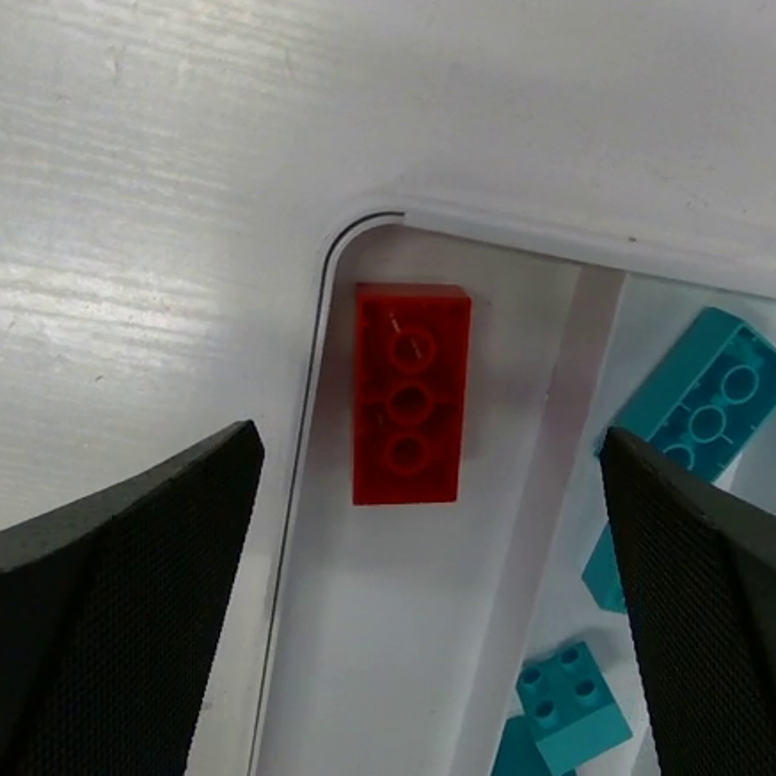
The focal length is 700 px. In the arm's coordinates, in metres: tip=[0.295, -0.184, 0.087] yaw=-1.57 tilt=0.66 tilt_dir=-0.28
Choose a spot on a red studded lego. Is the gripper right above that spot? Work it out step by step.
Red studded lego: pixel (412, 327)
Spot straight below the gripper: (401, 377)
Offset right in the picture ≈ 0.003 m
Offset up in the picture ≈ 0.014 m
Picture right, in the arm's axes = (cos(yaw), sin(yaw)) = (cos(-1.57), sin(-1.57)) = (0.001, -1.000)
Picture up, in the arm's axes = (-sin(yaw), cos(yaw)) = (1.000, 0.001)
Move = offset right × picture right + offset up × picture up = 0.003 × (0.001, -1.000) + 0.014 × (1.000, 0.001) = (0.014, -0.003) m
Goal = tip + move = (0.295, -0.184) + (0.014, -0.003) = (0.309, -0.187) m
Length of the move = √(0.014² + (-0.003)²) = 0.014 m
Lined up (within 0.02 m)? 0.014 < 0.02, so yes
